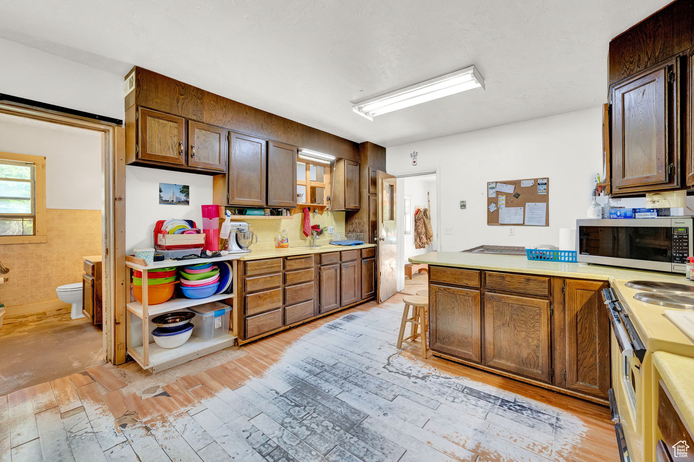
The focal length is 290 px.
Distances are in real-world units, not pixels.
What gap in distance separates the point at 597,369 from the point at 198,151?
373 centimetres

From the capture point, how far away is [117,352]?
102 inches

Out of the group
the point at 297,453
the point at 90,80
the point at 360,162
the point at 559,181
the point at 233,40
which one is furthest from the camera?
the point at 360,162

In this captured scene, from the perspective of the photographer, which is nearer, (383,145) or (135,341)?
(135,341)

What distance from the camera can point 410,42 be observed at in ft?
6.89

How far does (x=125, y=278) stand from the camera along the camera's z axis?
2.65 m

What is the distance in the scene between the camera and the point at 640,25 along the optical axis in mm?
1883

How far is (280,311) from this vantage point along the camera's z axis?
3.31 meters

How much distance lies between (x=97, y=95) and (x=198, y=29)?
1.29 metres

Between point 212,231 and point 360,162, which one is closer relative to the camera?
point 212,231

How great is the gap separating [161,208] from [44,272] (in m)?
2.51

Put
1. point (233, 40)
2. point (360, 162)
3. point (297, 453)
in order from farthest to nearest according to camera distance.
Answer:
point (360, 162) > point (233, 40) > point (297, 453)

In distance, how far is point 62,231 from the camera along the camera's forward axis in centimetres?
401

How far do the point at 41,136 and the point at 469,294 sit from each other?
5600mm

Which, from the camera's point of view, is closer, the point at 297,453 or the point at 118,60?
the point at 297,453

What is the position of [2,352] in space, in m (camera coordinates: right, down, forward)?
(-3.31, 1.17, 2.78)

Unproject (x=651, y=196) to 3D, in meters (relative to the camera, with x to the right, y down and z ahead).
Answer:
(2.08, -0.23, 1.97)

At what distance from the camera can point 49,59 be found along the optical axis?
89.9 inches

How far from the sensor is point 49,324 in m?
3.54

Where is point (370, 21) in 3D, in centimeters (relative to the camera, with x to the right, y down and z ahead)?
(15, -137, 188)

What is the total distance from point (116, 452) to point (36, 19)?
2715mm

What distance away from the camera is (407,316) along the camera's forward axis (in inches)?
118

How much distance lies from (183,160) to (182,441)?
230 centimetres
